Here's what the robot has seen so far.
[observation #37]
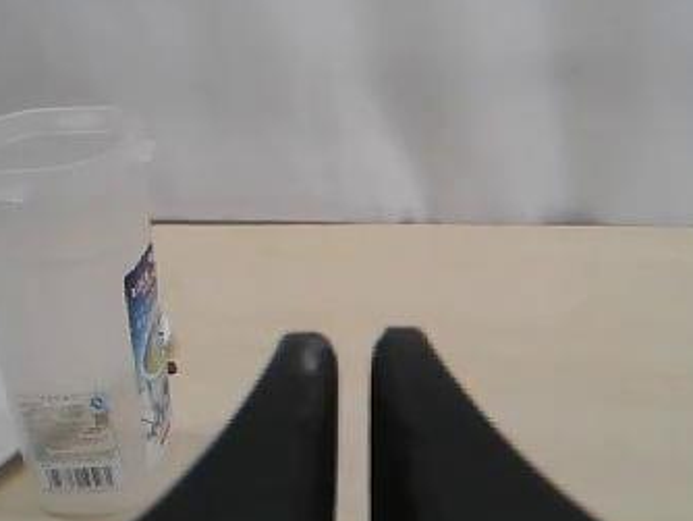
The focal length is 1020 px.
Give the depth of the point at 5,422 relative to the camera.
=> 0.526 m
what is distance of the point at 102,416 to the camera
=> 0.430 m
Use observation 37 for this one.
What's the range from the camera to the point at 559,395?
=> 0.523 m
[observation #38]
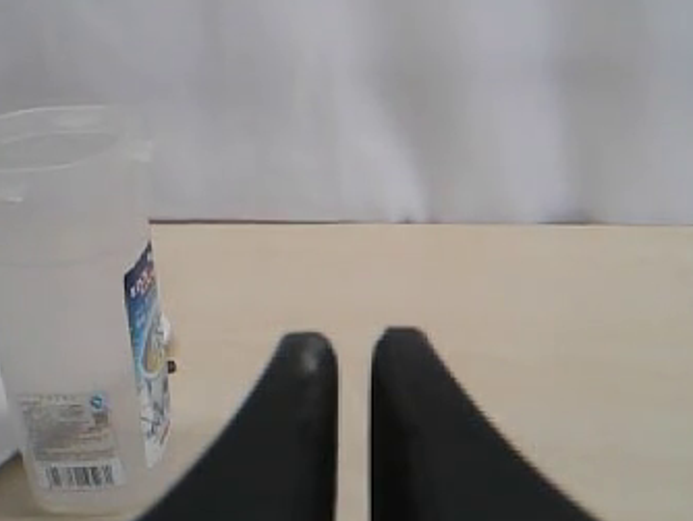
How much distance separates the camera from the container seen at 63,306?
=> 0.404 m
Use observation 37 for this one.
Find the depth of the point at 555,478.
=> 0.469 m
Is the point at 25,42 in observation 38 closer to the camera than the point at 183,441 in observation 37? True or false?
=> false
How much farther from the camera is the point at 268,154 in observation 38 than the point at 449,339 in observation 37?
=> 0.138 m
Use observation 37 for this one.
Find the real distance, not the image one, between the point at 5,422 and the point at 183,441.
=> 0.098 m
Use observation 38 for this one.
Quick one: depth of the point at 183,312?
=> 0.623 m
